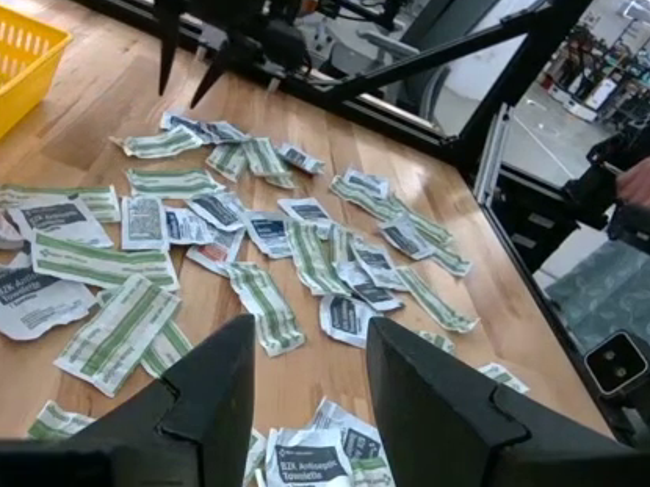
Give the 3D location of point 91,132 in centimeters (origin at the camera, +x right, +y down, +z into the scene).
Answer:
(-20.3, -9.7, 42.4)

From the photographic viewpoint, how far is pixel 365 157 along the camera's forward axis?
688 millimetres

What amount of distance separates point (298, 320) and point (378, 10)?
7.050ft

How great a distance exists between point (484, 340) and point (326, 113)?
43.8 centimetres

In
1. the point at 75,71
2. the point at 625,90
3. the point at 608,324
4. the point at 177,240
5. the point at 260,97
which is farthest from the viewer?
the point at 625,90

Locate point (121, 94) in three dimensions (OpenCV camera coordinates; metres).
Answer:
(-0.209, -0.153, 0.505)

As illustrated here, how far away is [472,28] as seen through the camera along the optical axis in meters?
2.26

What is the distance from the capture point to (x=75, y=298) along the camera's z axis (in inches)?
10.82

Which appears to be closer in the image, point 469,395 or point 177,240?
point 469,395

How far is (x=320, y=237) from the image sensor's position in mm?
457

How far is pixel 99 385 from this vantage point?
0.24 meters

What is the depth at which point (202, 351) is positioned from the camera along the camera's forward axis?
84mm

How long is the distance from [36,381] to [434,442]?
0.723 feet

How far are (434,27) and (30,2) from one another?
7.581ft

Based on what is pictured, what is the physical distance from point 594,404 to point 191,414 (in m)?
0.47

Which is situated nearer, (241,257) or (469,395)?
(469,395)

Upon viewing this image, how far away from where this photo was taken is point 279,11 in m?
0.47

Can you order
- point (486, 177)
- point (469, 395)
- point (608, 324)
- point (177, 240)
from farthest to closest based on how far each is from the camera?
point (608, 324), point (486, 177), point (177, 240), point (469, 395)

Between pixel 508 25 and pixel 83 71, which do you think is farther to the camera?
pixel 508 25

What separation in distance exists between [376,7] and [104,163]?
2200mm

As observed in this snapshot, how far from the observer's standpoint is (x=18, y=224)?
0.30m

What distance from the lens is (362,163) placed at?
0.66 meters

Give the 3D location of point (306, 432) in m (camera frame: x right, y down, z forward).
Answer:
(-0.011, 0.106, 0.280)
